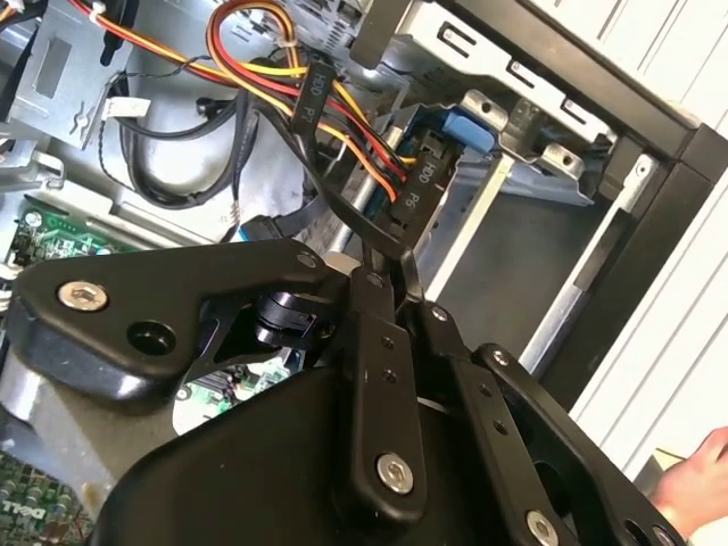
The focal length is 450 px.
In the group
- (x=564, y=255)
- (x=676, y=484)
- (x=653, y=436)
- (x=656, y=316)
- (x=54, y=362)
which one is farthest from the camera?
(x=676, y=484)

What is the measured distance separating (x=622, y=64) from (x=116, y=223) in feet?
0.917

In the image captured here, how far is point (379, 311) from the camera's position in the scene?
0.364 ft

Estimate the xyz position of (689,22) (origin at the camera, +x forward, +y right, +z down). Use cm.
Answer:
(32.0, 23.5, -18.0)

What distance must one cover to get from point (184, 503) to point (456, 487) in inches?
1.69

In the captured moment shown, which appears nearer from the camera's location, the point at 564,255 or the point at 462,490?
the point at 462,490

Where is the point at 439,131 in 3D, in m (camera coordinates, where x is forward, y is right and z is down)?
(0.155, 0.026, -0.049)

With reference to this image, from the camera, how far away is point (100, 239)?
275mm

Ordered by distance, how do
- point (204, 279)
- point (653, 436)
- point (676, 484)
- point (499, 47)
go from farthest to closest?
point (676, 484) → point (653, 436) → point (499, 47) → point (204, 279)

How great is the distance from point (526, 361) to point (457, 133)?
0.284 ft

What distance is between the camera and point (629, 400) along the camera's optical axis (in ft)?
1.353

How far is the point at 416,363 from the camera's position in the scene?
0.368ft

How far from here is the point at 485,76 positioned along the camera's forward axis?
139 millimetres

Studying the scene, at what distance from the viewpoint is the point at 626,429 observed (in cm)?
42.0

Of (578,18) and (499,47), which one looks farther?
(578,18)

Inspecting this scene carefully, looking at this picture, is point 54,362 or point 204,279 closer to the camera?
point 54,362

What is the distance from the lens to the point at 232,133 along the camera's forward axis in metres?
0.284

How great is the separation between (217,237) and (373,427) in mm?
257

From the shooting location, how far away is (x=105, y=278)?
7.4 cm

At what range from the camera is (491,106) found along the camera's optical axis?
0.491 feet

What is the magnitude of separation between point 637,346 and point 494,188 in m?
0.321

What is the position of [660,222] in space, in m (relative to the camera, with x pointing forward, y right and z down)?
(0.156, 0.104, -0.018)

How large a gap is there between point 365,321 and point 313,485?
39 mm
